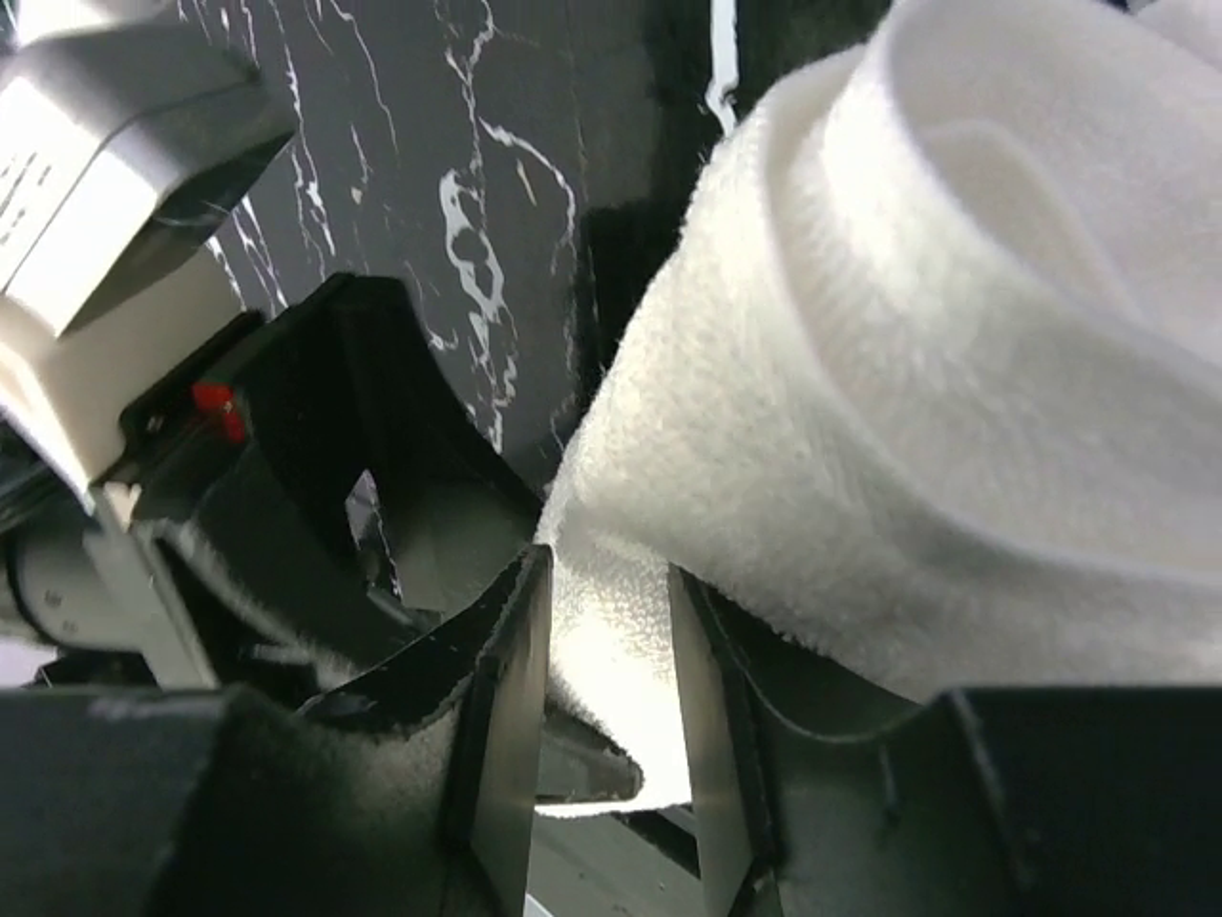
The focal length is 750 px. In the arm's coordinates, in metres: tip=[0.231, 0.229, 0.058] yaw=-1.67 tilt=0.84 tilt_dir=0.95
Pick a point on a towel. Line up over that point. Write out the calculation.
Towel: at (909, 400)
Where the gripper would land: (609, 564)
Offset right in the image ≈ 0.052 m
Offset up in the image ≈ 0.049 m
Image right, in the arm's axes = (cos(yaw), sin(yaw)) = (cos(-1.67), sin(-1.67)) = (-0.099, -0.995)
Image up, in the arm's axes = (-sin(yaw), cos(yaw)) = (0.995, -0.099)
Move = offset right * image right + offset up * image up = 0.052 * (-0.099, -0.995) + 0.049 * (0.995, -0.099) = (0.044, -0.057) m
Goal = tip + move = (0.231, 0.229) + (0.044, -0.057) = (0.275, 0.172) m
Distance to move = sqrt(0.044^2 + (-0.057)^2) = 0.072 m
Lined up to begin with (within 0.02 m)? 0.072 >= 0.02, so no
